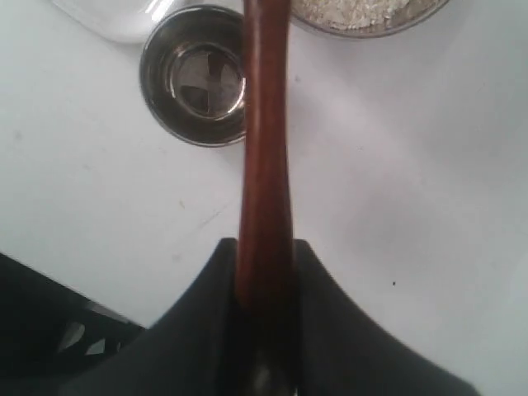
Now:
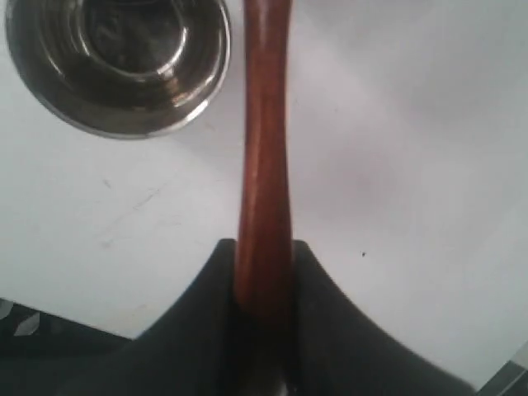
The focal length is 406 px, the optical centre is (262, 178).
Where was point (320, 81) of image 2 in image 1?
[348, 145]
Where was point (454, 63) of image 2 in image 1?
[457, 133]
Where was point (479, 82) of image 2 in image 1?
[481, 148]
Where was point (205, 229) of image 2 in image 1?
hidden
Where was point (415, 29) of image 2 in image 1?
[421, 107]
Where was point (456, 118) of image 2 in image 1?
[465, 177]
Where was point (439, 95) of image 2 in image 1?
[447, 158]
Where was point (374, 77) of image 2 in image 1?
[391, 142]
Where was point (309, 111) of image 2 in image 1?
[340, 168]
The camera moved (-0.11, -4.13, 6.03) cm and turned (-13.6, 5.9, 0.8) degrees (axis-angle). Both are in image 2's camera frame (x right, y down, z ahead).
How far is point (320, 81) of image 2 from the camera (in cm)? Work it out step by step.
In image 1: (348, 145)
Lens distortion: small
Corrected for the turn = (348, 145) rotated by (13.6, -5.9, -0.8) degrees = (307, 45)
Shift in y = 45 - 81 = -36 px
Pixels from centre = 45 - 178 = -133 px
Depth = (focal length * move down - pixels from centre * move ahead) / shift = (406 * (-4.13) - (-133) * 6.03) / (-36) = (-1676.78 - (-801.99)) / (-36) = -874.79 / (-36) = 24.3 cm
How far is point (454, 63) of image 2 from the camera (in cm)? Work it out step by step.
In image 1: (457, 133)
Lens distortion: small
Corrected for the turn = (457, 133) rotated by (13.6, -5.9, -0.8) degrees = (416, 33)
Shift in x = 416 - 454 = -38 px
Pixels from centre = 416 - 262 = 154 px
Depth = (focal length * move right - pixels from centre * move ahead) / shift = (406 * (-0.11) - 154 * 6.03) / (-38) = (-44.66 - 928.62) / (-38) = -973.28 / (-38) = 25.6 cm
